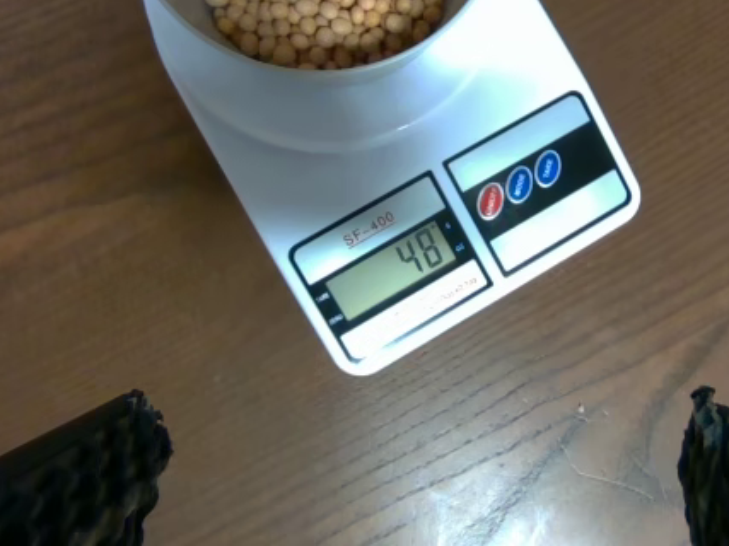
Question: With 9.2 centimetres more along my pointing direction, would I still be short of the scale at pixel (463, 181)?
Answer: yes

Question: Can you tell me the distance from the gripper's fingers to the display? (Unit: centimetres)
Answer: Around 14 centimetres, I'd say.

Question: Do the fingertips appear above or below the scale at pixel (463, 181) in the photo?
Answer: The fingertips appear below the scale at pixel (463, 181) in the photo.

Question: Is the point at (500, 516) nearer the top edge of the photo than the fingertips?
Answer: No.

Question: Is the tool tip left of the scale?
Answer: yes

